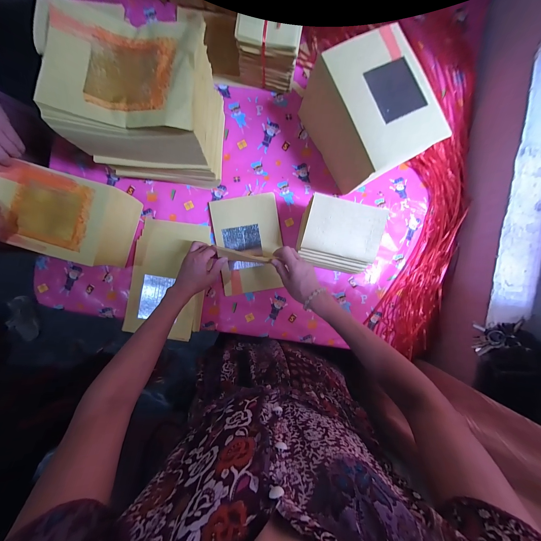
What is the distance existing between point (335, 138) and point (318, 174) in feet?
0.343

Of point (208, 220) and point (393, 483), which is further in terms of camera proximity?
point (208, 220)

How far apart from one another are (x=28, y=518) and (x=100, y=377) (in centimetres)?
15.3

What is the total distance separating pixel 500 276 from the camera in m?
0.497

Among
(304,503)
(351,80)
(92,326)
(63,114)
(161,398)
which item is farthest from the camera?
(92,326)

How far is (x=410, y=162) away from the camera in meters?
0.613

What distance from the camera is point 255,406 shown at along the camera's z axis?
30.5 cm

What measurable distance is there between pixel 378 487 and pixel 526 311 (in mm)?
529

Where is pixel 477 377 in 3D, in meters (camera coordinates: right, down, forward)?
(0.425, 0.220, 0.492)

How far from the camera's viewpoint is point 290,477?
22.4 centimetres

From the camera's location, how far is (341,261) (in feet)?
1.738

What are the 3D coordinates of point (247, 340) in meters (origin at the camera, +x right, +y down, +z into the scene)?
(-0.061, 0.190, 0.651)

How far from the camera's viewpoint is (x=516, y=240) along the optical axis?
1.616 feet

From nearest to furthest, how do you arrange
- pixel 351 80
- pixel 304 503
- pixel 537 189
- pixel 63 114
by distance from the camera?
pixel 304 503 < pixel 63 114 < pixel 351 80 < pixel 537 189

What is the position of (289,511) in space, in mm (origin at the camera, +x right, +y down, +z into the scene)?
(16, 194, 193)

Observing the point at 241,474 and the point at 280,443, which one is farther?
the point at 280,443

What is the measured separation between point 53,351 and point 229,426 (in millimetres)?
1856

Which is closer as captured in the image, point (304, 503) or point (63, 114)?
point (304, 503)

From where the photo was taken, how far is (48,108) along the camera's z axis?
0.351m

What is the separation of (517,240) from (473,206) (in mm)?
128

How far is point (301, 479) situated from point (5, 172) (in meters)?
0.674

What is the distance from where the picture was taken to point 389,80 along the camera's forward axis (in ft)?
1.426

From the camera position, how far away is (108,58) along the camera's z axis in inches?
14.54
